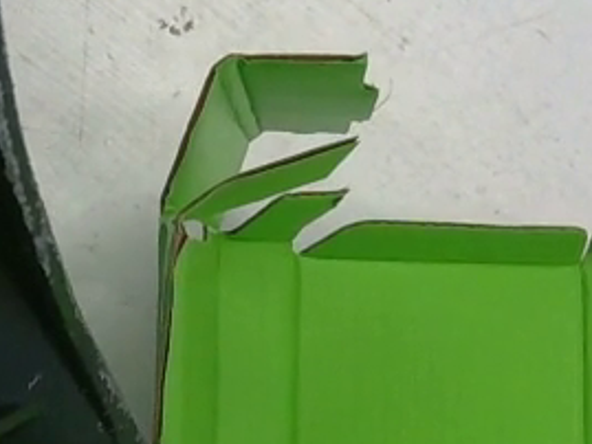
please estimate depth for point [181, 75]
=> Point [181, 75] sits about 24.9 centimeters away.
How far are point [25, 405] and point [423, 209] from each other?
=> roughly 19.7 centimeters
please estimate depth for point [480, 27]
=> Point [480, 27] sits about 29.7 centimeters away.
How far is point [423, 209] from me, looking through this camera?
=> Around 28.1 centimeters.
What distance separates point [29, 7] from the camera?
=> Somewhere near 23.0 centimeters.
